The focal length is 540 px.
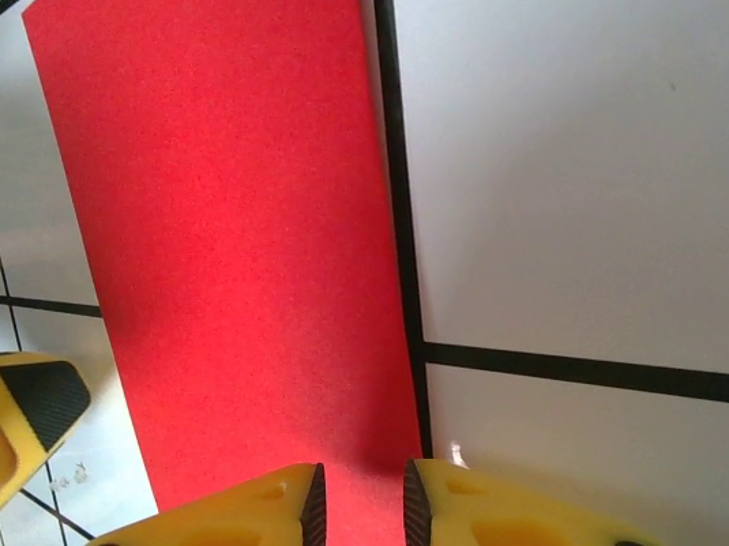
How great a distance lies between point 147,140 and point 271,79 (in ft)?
0.146

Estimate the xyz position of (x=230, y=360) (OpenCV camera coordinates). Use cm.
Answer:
(-3.1, 2.0, 12.4)

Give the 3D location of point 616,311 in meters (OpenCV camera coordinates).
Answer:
(0.036, 0.005, 0.077)

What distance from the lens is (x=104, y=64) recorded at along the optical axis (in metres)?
0.133

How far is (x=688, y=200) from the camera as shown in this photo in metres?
0.069

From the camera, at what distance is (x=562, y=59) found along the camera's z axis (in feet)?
0.246

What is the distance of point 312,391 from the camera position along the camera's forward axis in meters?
0.111

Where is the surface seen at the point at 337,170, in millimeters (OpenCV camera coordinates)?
(-5, -18, 96)

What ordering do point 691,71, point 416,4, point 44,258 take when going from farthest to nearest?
point 44,258, point 416,4, point 691,71

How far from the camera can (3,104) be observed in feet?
0.613

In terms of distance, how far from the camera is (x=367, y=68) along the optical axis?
9.2 cm

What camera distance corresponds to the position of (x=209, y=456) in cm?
14.0

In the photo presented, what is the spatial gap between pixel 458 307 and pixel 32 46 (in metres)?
0.153

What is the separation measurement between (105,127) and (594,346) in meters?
0.128

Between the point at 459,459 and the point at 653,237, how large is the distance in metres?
0.051

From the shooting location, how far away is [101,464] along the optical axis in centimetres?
19.6

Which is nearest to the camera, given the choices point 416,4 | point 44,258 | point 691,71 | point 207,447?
point 691,71

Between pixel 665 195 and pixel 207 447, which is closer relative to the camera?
pixel 665 195

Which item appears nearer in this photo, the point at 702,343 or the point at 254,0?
the point at 702,343

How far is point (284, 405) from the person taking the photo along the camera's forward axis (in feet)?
0.382

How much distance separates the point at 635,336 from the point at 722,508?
0.026m

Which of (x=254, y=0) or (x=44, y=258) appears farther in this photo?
(x=44, y=258)

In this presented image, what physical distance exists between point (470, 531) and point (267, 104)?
80mm
